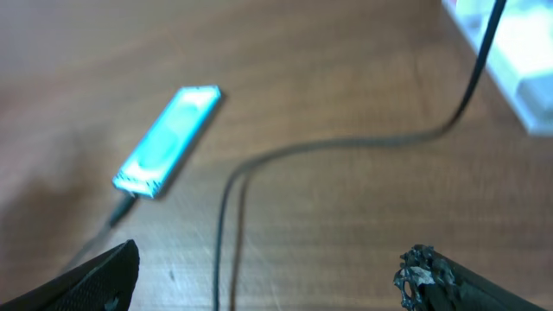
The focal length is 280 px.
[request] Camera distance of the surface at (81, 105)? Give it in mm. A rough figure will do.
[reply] 464 mm
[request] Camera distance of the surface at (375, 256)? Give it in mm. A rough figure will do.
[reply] 167 mm
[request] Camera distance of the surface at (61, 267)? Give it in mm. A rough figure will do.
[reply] 250 mm
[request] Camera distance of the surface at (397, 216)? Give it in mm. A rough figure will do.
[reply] 177 mm
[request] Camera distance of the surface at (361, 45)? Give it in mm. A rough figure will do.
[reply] 301 mm
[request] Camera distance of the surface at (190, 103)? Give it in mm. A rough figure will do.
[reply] 330 mm
